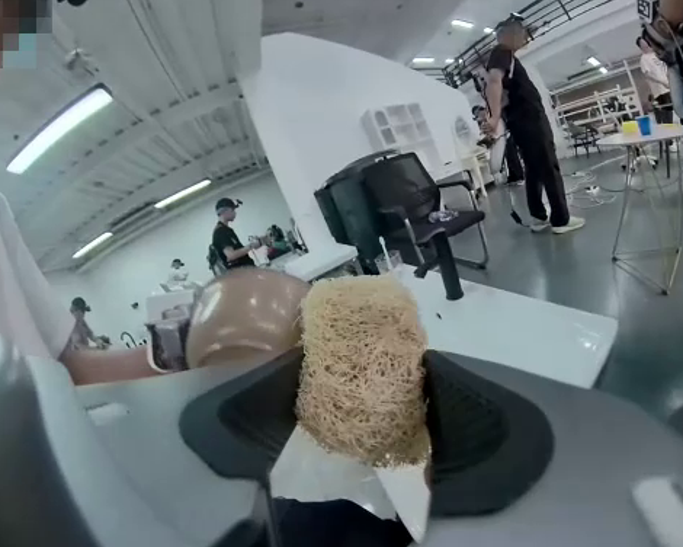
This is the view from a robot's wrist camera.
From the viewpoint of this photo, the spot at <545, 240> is 1.24m away.
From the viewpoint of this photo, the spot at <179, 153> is 2.82m away.
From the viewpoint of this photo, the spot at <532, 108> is 0.89m away.
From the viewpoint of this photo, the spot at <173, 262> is 4.21m away.
